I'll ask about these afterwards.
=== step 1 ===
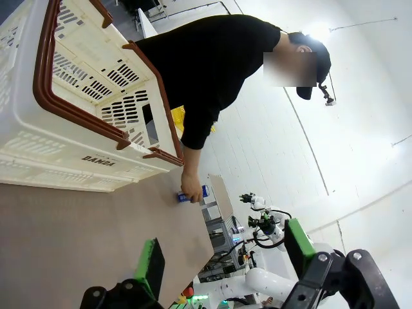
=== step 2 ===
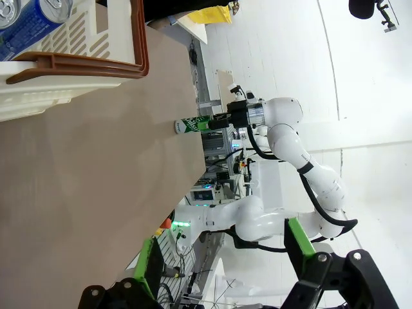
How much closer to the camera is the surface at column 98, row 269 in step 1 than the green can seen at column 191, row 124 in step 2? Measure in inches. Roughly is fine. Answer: 15
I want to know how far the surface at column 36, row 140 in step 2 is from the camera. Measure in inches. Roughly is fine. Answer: 11
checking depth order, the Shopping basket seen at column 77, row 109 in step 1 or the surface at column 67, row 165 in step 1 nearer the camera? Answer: Shopping basket seen at column 77, row 109 in step 1
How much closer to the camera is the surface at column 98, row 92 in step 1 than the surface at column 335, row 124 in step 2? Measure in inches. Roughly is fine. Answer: 135
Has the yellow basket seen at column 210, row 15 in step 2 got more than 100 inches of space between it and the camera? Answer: no
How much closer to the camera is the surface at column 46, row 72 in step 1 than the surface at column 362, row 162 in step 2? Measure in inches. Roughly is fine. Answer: 147
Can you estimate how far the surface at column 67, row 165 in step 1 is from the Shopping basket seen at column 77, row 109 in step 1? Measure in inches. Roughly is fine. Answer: 6
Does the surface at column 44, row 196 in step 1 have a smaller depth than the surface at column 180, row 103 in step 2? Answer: yes
